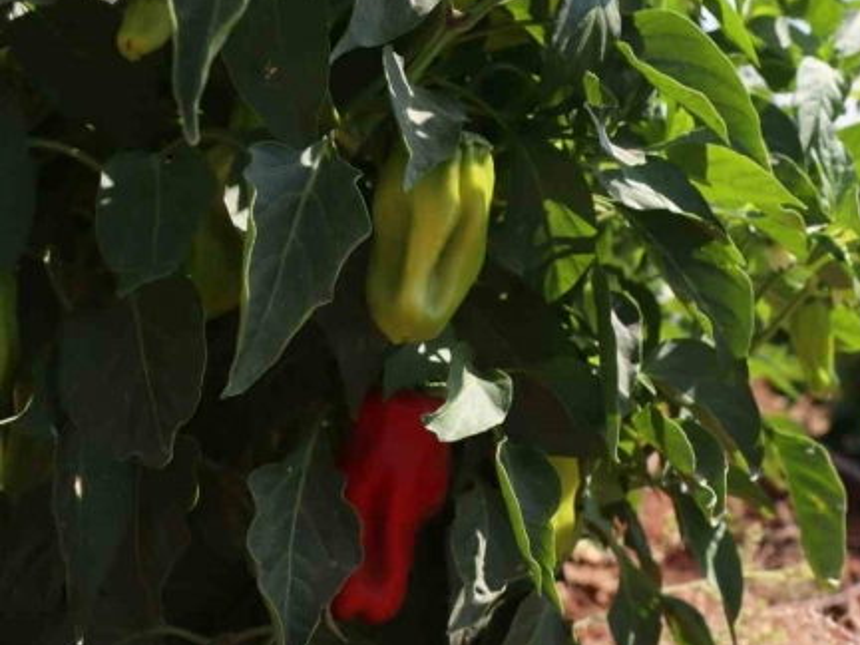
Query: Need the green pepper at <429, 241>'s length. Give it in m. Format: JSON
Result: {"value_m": 0.090}
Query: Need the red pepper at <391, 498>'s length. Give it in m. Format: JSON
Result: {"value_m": 0.103}
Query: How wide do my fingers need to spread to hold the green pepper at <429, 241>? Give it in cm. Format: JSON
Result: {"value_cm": 4.7}
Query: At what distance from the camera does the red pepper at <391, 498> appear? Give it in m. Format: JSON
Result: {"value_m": 1.025}
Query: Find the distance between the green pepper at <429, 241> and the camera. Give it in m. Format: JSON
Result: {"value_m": 0.941}
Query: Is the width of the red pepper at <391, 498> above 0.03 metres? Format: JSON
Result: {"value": true}
